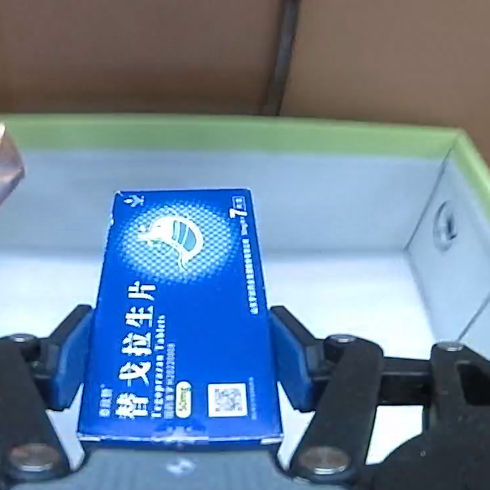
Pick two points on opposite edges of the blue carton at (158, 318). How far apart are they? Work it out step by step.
True span ~ 4.3 cm
Endpoints: (93, 318), (270, 318)
Apparent span = 270 - 93 = 177 px
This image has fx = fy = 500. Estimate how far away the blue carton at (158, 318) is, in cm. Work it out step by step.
Distance from the camera = focal length * true span / apparent span = 500 * 4.3 / 177 = 12.1 cm
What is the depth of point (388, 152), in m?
0.195
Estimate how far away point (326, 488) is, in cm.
5.1
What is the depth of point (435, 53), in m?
0.179
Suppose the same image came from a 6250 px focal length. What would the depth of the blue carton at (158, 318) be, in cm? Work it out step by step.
Distance from the camera = focal length * true span / apparent span = 6250 * 4.3 / 177 = 151.8 cm
